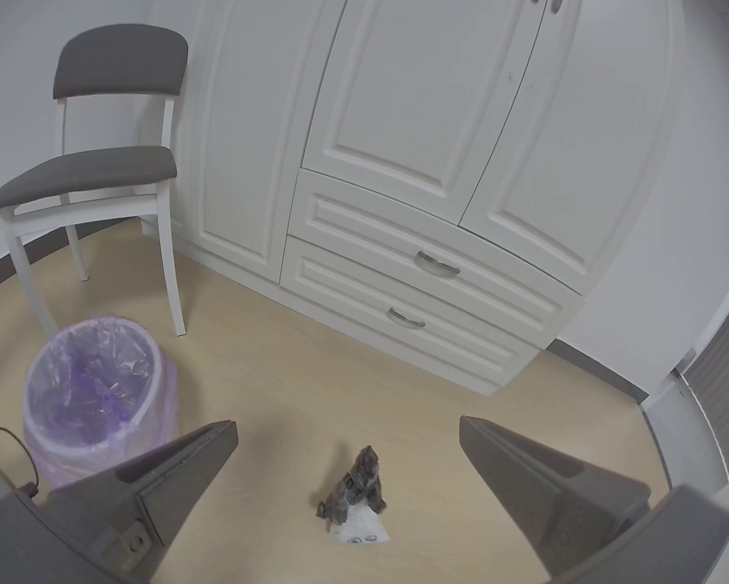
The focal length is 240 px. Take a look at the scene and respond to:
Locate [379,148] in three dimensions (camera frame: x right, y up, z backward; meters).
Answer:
(0.037, 0.314, -0.493)

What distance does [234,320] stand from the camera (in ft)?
2.197

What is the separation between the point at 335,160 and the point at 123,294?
0.773 metres

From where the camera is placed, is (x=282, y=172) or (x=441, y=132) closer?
(x=441, y=132)

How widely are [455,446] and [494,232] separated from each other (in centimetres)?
55.2

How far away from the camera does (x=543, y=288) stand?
0.528 meters

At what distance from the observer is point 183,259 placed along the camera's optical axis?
80.6 cm

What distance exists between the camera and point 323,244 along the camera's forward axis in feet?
2.091

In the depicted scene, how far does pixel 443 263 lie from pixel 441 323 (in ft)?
0.586

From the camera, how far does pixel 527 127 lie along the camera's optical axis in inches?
15.42

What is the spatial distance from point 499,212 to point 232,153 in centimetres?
69.9

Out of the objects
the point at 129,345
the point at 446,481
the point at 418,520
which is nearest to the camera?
the point at 129,345

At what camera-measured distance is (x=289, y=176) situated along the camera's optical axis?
0.569m

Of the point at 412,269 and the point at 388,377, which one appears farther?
the point at 388,377

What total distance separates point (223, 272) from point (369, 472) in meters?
0.796

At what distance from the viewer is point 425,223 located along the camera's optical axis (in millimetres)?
541

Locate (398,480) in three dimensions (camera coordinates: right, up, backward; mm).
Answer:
(83, -418, -453)

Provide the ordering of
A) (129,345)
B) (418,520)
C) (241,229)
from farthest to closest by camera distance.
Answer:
(241,229), (418,520), (129,345)

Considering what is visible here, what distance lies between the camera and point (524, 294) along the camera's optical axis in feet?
1.804

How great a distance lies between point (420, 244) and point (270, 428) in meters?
0.543

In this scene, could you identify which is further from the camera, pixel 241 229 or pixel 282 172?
pixel 241 229

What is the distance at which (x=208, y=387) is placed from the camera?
0.475 meters

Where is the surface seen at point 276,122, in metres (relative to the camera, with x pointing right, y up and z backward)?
(-0.208, 0.422, -0.504)
